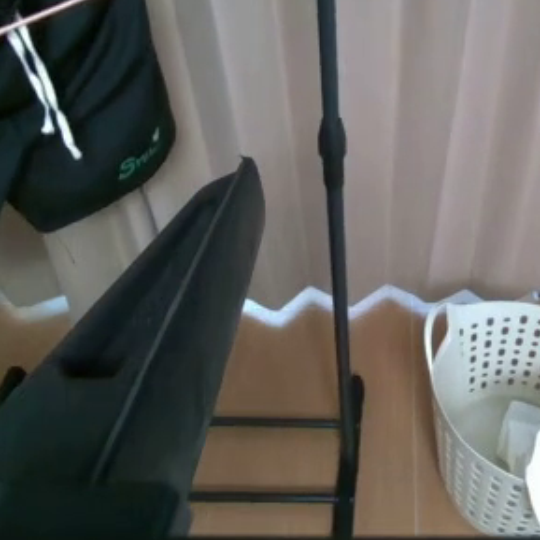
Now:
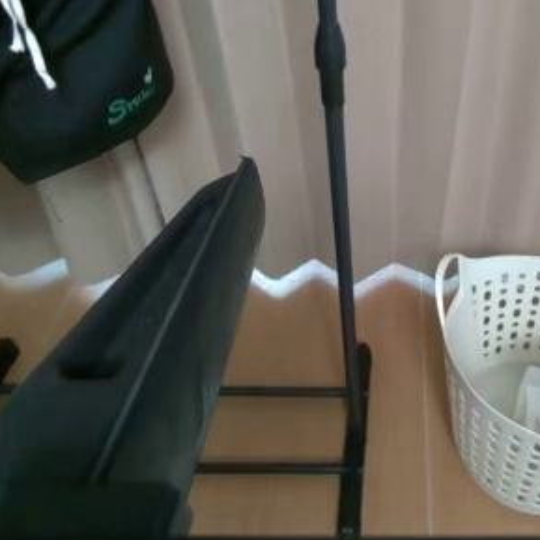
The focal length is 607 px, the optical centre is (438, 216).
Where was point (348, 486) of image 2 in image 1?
[340, 515]
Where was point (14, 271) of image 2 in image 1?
[20, 303]
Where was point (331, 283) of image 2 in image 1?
[327, 312]
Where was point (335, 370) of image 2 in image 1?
[329, 401]
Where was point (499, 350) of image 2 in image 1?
[485, 385]
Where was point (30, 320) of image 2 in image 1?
[38, 350]
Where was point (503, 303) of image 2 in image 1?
[489, 343]
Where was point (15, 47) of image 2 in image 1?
[47, 129]
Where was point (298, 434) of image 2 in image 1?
[292, 463]
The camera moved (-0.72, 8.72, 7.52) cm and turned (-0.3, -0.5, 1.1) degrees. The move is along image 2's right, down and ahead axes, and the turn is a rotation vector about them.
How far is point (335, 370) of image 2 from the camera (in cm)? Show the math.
In image 1: (329, 401)
Lens distortion: small
Without the rotation = (329, 401) rotated by (0.3, 0.5, -1.1) degrees = (338, 399)
Parallax in y = 399 - 370 = 29 px
Pixels from centre = 399 - 216 = 183 px
Depth = (focal length × move down - pixels from centre × move ahead) / parallax = (607 × 8.72 - 183 × 7.52) / 29 = (5293.04 - 1376.16) / 29 = 3916.88 / 29 = 135.1 cm
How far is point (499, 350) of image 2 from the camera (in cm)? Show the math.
In image 1: (485, 385)
Lens distortion: small
Without the rotation = (485, 385) rotated by (0.3, 0.5, -1.1) degrees = (493, 381)
Parallax in y = 381 - 350 = 31 px
Pixels from centre = 381 - 216 = 165 px
Depth = (focal length × move down - pixels from centre × move ahead) / parallax = (607 × 8.72 - 165 × 7.52) / 31 = (5293.04 - 1240.8) / 31 = 4052.24 / 31 = 130.7 cm
